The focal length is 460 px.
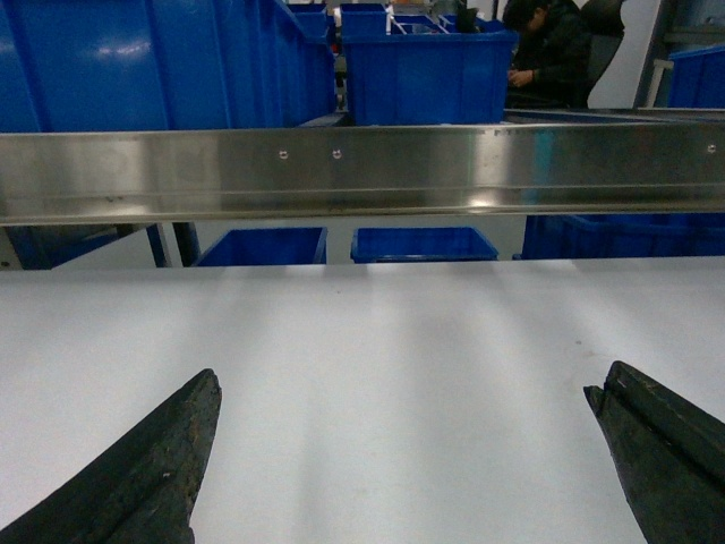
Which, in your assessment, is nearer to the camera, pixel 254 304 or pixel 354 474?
pixel 354 474

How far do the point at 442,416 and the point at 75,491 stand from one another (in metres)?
0.340

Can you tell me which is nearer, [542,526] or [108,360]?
[542,526]

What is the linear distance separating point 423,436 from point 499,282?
0.882 ft

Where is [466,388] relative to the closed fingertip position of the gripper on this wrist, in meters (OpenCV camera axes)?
(0.074, 0.071, 0.311)

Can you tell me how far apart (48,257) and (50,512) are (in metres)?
1.004

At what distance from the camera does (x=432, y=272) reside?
59.6 cm

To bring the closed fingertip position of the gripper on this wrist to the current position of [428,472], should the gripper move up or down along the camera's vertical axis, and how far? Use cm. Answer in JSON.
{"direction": "down", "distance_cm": 11.5}

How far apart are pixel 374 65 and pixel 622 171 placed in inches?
23.39

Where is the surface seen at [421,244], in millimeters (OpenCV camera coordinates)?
(167, -138, 1589)

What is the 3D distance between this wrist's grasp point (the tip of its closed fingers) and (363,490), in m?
0.253

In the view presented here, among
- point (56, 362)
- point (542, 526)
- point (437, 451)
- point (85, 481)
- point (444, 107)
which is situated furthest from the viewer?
point (444, 107)

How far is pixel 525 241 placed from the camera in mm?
1181

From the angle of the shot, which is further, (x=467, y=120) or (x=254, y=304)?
(x=467, y=120)

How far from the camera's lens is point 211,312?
20.37 inches

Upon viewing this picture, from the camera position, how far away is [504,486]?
1.057ft

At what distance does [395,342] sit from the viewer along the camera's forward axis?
0.470 meters

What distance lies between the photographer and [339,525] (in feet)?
0.977

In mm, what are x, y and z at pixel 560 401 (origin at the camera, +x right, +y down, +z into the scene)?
(161, 102, 394)

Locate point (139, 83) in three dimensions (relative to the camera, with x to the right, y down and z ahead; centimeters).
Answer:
(-24.5, -21.1, 47.6)

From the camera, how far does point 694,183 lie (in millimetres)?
530

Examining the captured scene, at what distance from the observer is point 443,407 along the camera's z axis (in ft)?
1.278

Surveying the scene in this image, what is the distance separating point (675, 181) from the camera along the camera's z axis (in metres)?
0.529

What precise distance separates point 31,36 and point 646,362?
2.248ft

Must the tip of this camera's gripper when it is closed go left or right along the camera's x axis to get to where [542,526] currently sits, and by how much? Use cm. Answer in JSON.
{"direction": "right", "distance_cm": 10.1}

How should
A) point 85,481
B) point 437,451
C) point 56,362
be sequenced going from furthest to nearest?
point 56,362 > point 437,451 > point 85,481

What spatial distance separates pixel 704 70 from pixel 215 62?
4.424 ft
